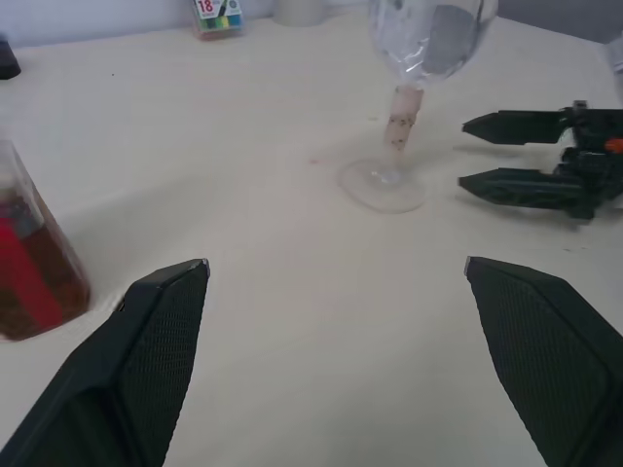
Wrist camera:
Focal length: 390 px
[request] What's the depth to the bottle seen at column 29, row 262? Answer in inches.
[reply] It's 6.6 inches away.
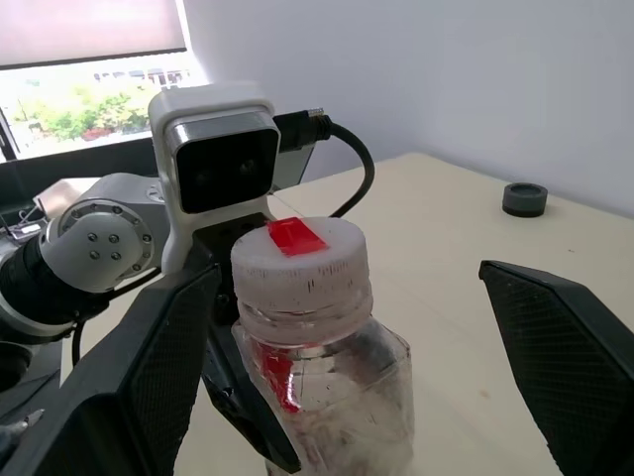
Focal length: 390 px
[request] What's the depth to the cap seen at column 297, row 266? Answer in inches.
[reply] It's 3.9 inches away.
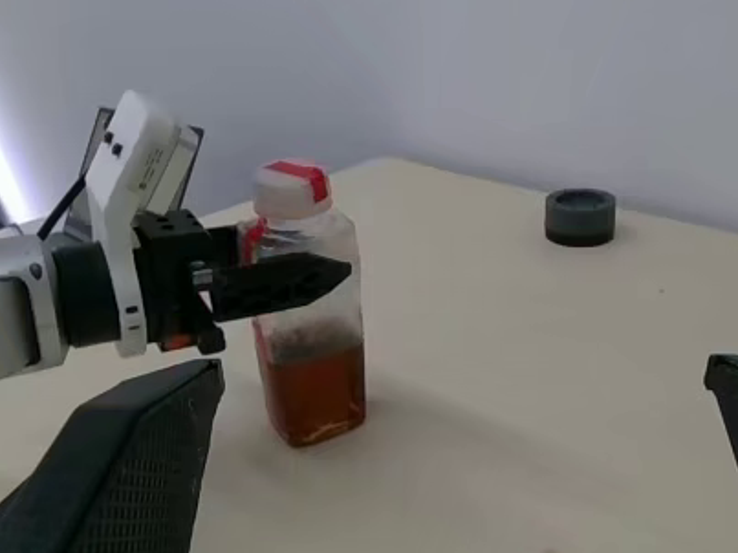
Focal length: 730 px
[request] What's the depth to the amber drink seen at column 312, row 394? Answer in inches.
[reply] It's 15.2 inches away.
